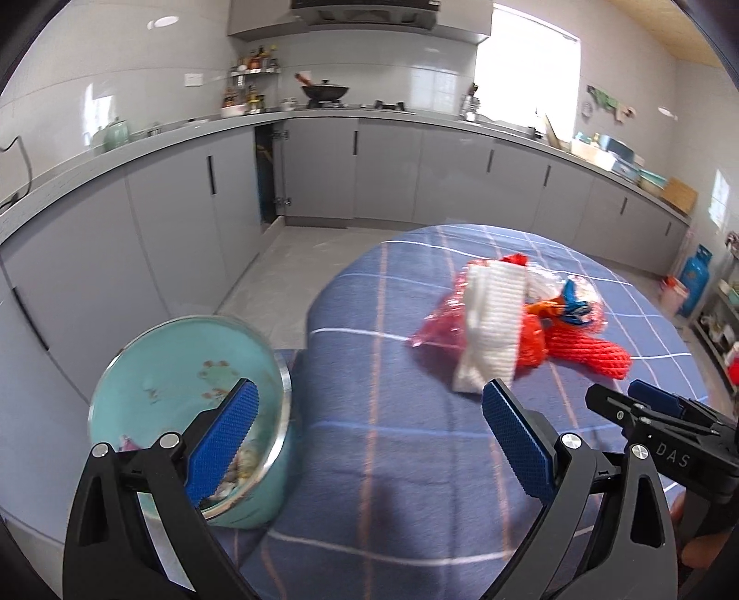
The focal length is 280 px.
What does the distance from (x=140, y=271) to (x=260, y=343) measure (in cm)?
61.3

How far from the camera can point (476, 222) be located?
1747mm

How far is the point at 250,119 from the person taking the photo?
980 mm

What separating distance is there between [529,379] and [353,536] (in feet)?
0.660

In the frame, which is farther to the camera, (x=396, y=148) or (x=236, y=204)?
(x=396, y=148)

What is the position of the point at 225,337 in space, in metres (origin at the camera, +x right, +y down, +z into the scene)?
(-0.161, 0.037, 0.288)

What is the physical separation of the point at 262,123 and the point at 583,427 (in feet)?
5.120

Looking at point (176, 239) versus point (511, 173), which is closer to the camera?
point (176, 239)

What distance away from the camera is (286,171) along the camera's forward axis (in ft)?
5.242

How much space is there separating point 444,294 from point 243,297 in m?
1.135

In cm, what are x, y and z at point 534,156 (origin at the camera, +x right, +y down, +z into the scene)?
(103.8, -93.2, 140.1)

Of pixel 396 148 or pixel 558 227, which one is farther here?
pixel 558 227

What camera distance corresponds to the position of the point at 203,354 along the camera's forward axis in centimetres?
30.5

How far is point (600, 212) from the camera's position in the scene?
5.082 ft

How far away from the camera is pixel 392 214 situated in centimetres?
177.1

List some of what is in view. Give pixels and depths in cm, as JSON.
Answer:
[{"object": "teal bowl", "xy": [184, 384], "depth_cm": 30.9}]

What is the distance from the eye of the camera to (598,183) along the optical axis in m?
1.416

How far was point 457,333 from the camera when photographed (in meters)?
0.254
